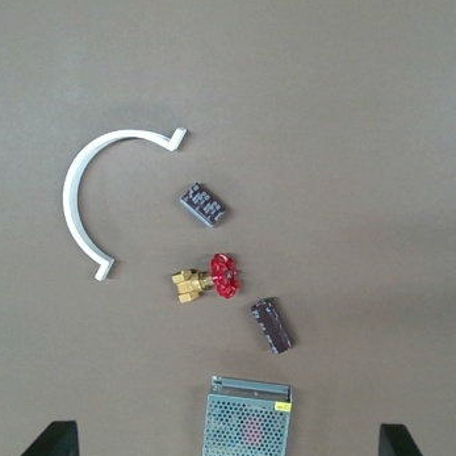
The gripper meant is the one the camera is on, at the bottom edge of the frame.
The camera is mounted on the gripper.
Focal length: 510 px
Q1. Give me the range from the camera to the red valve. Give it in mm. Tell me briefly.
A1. Maybe 573 millimeters.

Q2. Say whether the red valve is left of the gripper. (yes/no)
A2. Yes.

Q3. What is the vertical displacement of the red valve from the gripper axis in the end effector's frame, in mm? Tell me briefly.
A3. Around 17 millimeters up, I think.

